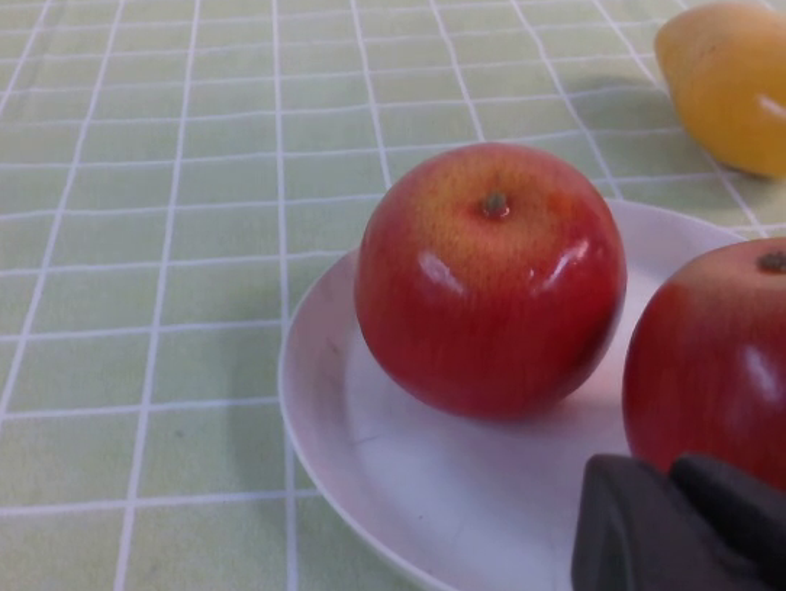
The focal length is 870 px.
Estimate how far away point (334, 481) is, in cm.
25.3
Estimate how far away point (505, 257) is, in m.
0.232
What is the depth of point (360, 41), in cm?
50.6
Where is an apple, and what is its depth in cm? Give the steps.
Location: (490, 276)
Endpoints: (446, 410), (533, 148)
Apparent size = sqrt((533 - 446)**2 + (410 - 148)**2) = 276 px
Real size ~ 8.0 cm
Depth = focal length * real size / apparent size = 870 * 8.0 / 276 = 25.2 cm
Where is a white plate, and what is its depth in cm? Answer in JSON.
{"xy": [464, 504], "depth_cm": 25.8}
